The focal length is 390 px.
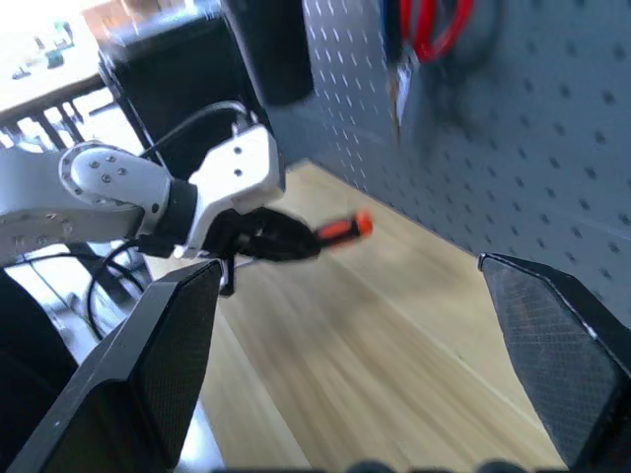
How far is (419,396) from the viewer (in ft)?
0.984

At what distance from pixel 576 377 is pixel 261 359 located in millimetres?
323

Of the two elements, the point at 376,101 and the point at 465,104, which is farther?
the point at 376,101

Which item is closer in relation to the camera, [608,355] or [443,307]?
[608,355]

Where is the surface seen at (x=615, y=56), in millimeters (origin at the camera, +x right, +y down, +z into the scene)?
(155, -94, 197)

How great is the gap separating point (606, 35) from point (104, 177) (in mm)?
301

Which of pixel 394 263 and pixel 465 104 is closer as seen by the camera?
pixel 465 104

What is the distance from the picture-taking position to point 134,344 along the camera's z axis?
0.066m

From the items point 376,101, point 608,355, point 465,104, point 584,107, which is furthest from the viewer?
point 376,101

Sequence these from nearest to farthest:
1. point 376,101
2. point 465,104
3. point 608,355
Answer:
point 608,355 → point 465,104 → point 376,101

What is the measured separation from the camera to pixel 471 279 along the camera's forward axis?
0.371 m

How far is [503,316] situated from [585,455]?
1.37 inches

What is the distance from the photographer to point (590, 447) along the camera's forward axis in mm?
65

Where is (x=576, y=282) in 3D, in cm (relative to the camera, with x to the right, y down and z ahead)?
(5.3, 0.9, 7.8)

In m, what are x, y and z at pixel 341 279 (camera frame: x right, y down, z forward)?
(0.030, 0.044, 0.414)

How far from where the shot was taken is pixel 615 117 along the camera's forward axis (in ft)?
0.695

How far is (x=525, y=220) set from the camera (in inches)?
12.10

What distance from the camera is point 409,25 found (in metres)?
0.289

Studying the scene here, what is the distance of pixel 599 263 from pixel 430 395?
0.155 meters

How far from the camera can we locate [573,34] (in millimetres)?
208

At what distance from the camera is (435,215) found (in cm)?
41.0

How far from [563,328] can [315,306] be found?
12.99 inches

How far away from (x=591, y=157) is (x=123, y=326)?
0.890 feet
